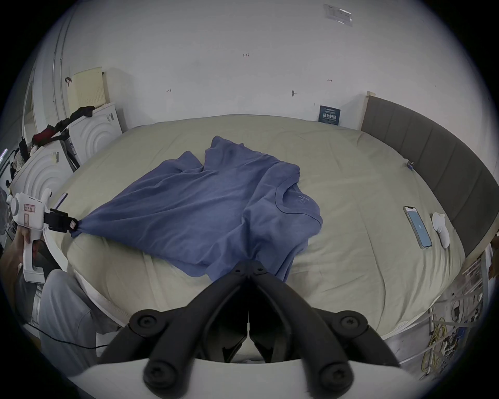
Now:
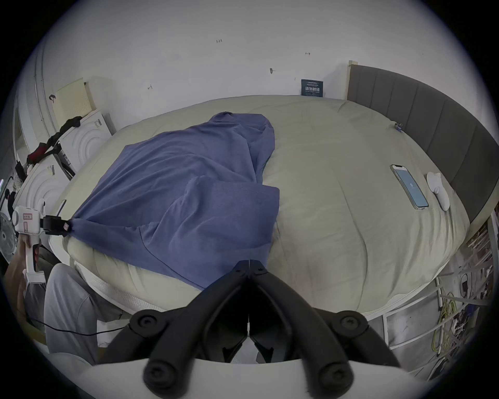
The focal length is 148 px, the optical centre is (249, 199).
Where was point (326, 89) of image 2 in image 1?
[342, 117]
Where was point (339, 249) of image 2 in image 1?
[365, 288]
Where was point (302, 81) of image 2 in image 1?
[321, 107]
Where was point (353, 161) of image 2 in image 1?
[375, 203]
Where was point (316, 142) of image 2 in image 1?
[343, 181]
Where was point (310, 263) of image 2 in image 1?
[344, 301]
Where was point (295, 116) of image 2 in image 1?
[320, 147]
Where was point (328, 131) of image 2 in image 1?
[352, 169]
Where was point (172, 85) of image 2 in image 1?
[192, 92]
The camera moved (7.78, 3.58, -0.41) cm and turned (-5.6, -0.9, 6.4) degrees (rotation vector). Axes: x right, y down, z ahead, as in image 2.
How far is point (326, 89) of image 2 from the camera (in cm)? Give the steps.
Match in image 1: (342, 117)
Lens distortion: too large to triangulate
Depth by eye: about 82.8 cm
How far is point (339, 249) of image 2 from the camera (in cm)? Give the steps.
Match in image 1: (365, 288)
Lens distortion: too large to triangulate
Depth by eye: about 17.0 cm
